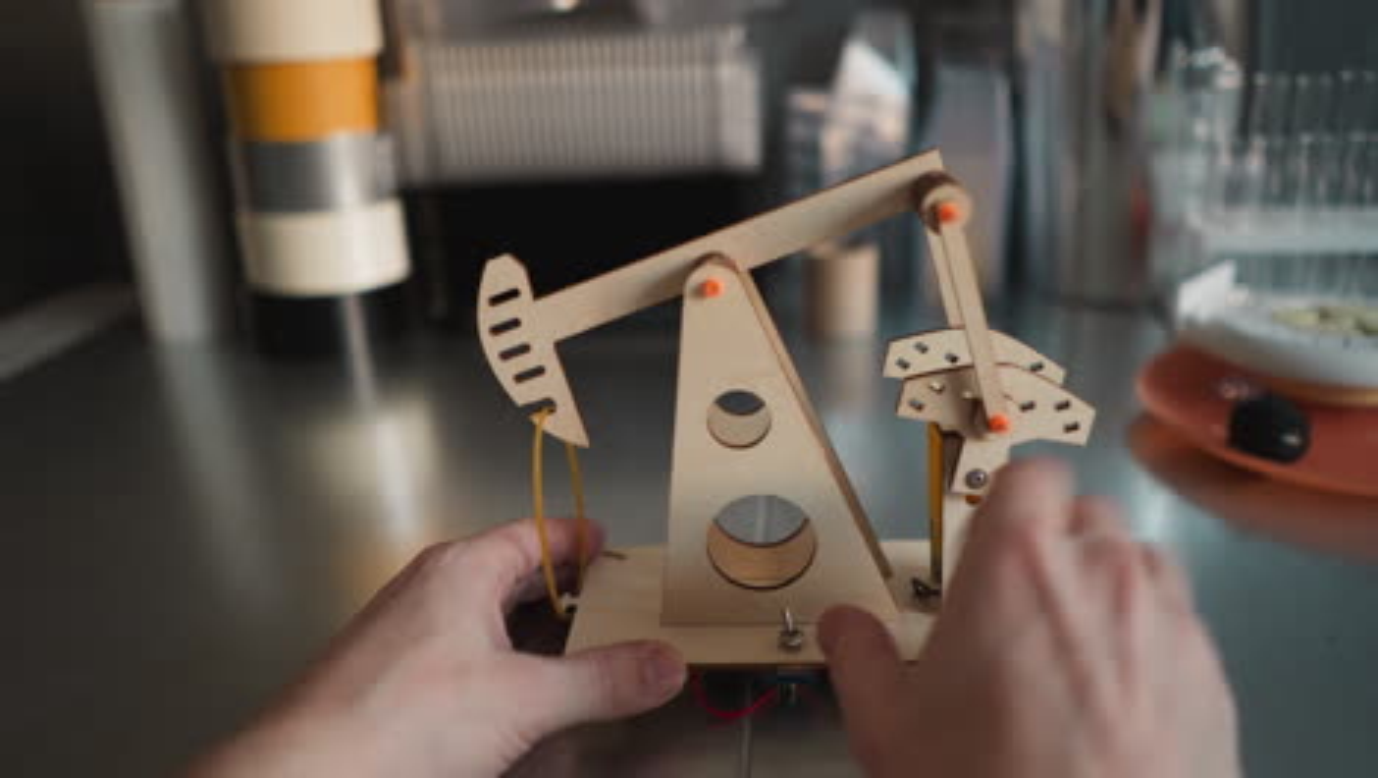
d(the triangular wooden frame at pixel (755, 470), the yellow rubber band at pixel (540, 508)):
88 mm
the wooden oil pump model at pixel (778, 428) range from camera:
555 mm
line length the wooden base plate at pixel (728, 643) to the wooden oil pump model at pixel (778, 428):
77 mm
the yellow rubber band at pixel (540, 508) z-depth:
596 mm
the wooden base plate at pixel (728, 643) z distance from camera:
554 mm
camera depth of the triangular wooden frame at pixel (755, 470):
561 mm
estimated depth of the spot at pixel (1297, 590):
607 mm
